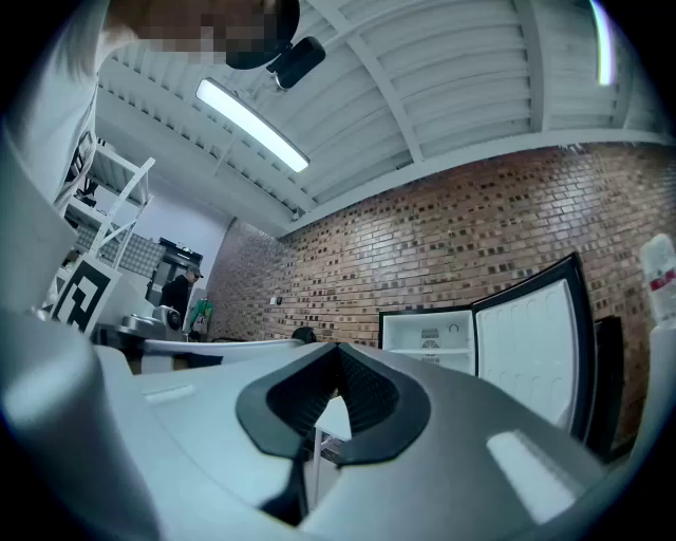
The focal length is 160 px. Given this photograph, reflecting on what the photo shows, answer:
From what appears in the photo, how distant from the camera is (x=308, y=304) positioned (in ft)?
4.958

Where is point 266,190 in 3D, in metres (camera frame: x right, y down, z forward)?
(-1.059, -1.111, 2.110)

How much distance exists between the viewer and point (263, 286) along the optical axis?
7.081 ft

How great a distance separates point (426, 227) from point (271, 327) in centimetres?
186.7

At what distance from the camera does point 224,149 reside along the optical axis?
1298mm

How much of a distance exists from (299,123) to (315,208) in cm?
108.8

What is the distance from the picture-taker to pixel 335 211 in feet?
6.028

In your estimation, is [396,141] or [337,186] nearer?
[396,141]

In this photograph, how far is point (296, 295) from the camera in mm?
1673

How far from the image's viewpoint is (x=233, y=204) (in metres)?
1.864

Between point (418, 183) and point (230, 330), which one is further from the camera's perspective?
point (230, 330)

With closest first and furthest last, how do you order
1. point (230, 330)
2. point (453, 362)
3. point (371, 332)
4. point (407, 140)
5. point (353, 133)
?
point (453, 362) → point (371, 332) → point (407, 140) → point (353, 133) → point (230, 330)

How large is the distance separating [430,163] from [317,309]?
180.0 centimetres

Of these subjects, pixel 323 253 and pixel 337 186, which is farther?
pixel 337 186

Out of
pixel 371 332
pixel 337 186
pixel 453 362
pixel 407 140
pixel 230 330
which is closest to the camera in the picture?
pixel 453 362

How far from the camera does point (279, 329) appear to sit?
63.98 inches

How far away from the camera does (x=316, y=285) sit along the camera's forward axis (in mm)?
1552

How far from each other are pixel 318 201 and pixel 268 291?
1485 millimetres

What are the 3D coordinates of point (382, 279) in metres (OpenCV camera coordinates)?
(0.336, 0.103, 1.169)

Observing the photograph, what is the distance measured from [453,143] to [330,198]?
171.9cm

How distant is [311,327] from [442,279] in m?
1.137

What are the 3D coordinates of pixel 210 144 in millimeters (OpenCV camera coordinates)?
(-1590, -1516, 1361)

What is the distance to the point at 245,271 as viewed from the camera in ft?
9.235
